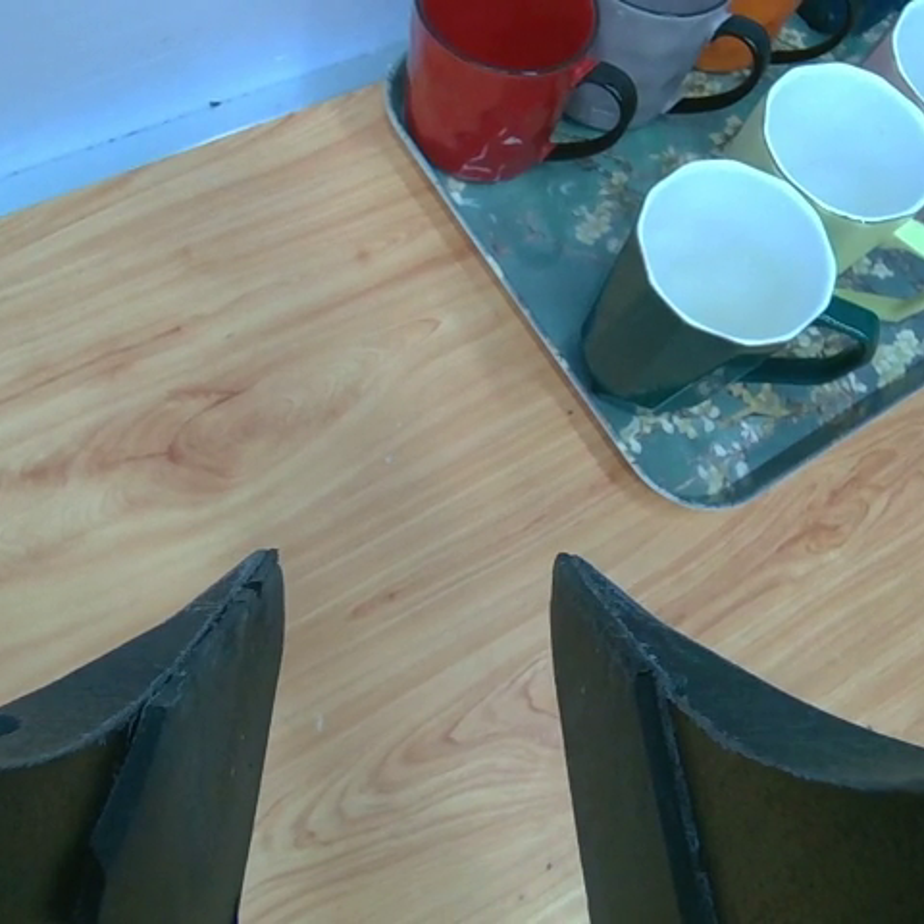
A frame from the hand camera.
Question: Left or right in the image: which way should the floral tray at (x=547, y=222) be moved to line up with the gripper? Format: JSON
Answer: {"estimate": "left"}

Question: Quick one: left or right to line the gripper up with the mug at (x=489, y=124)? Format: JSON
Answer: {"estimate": "right"}

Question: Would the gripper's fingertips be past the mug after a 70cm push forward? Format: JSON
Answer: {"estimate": true}

